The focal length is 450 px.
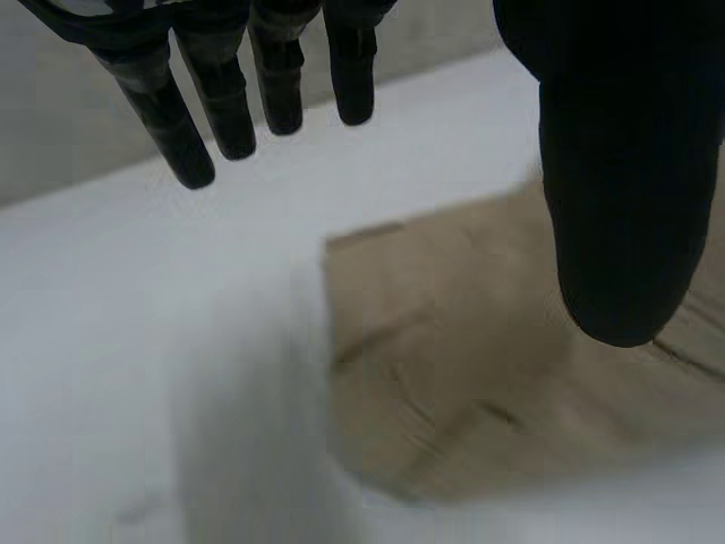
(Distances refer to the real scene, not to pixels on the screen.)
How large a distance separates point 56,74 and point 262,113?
26.8cm

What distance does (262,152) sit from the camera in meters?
0.61

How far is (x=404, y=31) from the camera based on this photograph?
0.73m

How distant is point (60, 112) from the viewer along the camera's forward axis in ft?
1.92

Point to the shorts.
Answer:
(499, 363)

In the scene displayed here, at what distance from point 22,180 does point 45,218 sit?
0.09m

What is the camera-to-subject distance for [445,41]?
2.547ft

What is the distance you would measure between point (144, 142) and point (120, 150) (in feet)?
0.11

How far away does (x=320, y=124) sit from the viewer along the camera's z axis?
662 mm

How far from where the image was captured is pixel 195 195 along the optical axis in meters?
0.55

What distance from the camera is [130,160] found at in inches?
25.43

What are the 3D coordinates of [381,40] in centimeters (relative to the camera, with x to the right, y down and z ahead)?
(2.9, -38.6, 72.5)

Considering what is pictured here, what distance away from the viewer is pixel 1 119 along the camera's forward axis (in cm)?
56.3

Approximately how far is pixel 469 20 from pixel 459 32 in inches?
1.04

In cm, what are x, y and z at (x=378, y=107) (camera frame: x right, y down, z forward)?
(2.4, -25.9, 68.1)
